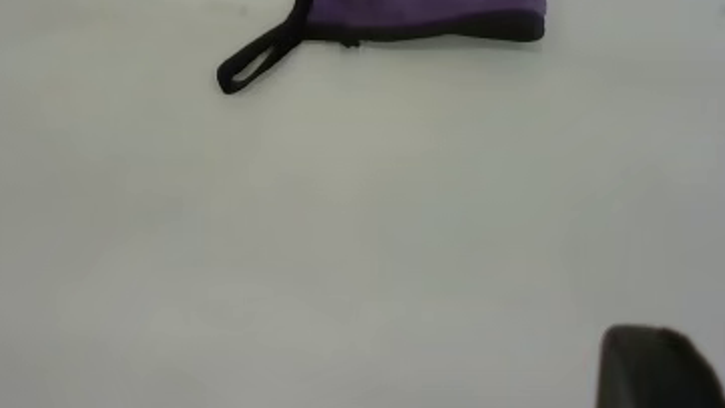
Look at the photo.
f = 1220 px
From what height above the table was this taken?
About 47.0 centimeters.
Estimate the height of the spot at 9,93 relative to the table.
About 0.0 centimeters.
